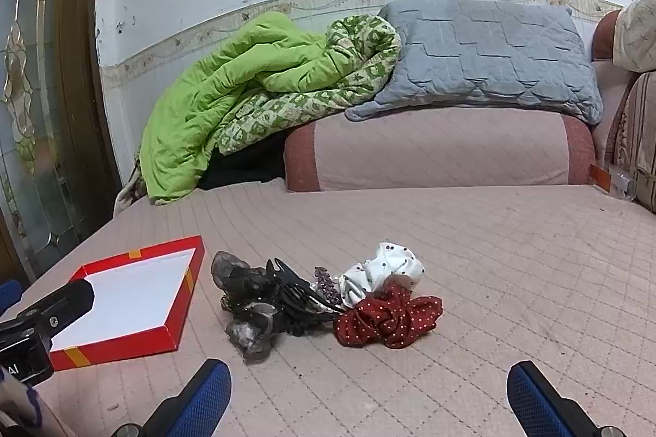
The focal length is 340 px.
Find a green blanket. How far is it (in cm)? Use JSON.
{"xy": [276, 75], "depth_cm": 75.9}
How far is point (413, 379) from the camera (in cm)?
26.9
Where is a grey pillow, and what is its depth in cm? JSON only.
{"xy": [482, 53], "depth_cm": 67.9}
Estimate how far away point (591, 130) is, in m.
0.697
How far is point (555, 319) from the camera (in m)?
0.313
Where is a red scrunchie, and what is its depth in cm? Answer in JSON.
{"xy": [388, 316], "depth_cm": 29.2}
